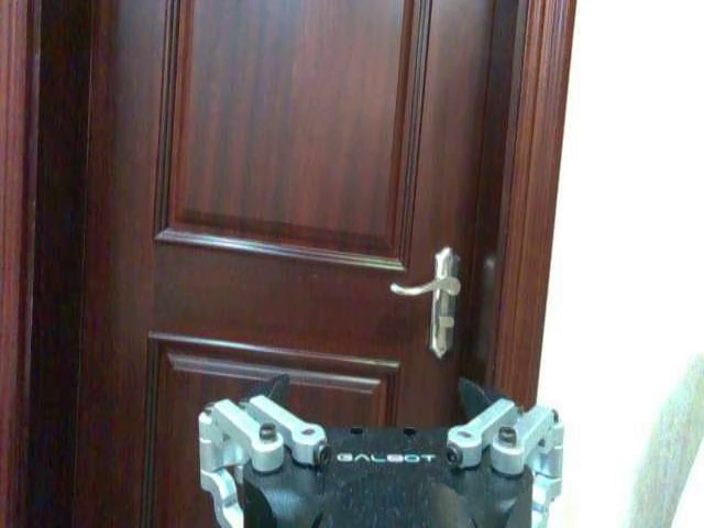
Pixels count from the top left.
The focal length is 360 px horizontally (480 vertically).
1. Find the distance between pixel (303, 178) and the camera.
24.6 in
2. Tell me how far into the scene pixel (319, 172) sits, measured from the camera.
24.7 in
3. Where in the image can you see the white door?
not in view
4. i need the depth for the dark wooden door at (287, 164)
24.6 in
